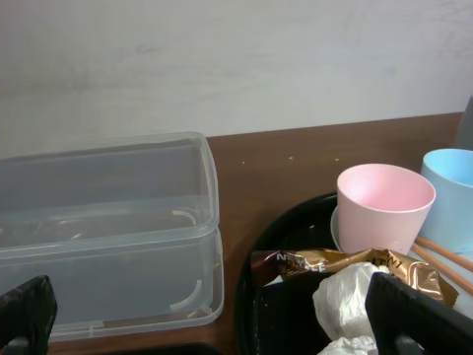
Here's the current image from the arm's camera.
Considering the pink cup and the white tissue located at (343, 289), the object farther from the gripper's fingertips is the pink cup.
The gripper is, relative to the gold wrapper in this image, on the left.
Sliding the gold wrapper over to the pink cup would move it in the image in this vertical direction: up.
